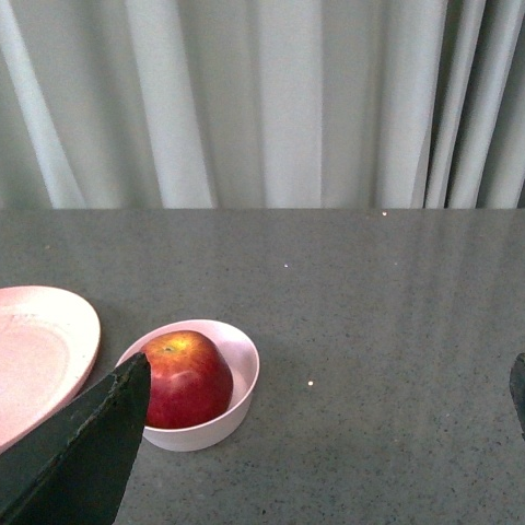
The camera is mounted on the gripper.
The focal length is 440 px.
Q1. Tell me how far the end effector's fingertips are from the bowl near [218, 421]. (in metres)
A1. 0.262 m.

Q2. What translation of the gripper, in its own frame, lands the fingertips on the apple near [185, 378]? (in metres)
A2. 0.091 m left / 0.168 m down / 0.167 m forward.

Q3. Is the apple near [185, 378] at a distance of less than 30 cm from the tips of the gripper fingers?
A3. Yes.

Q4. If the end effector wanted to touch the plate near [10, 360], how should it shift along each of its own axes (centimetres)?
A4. 29.1 cm left / 22.4 cm down / 24.7 cm forward.

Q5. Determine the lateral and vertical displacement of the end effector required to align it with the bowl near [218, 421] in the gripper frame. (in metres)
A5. 0.067 m left / 0.201 m down.

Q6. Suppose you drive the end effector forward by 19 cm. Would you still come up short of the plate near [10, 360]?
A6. Yes.

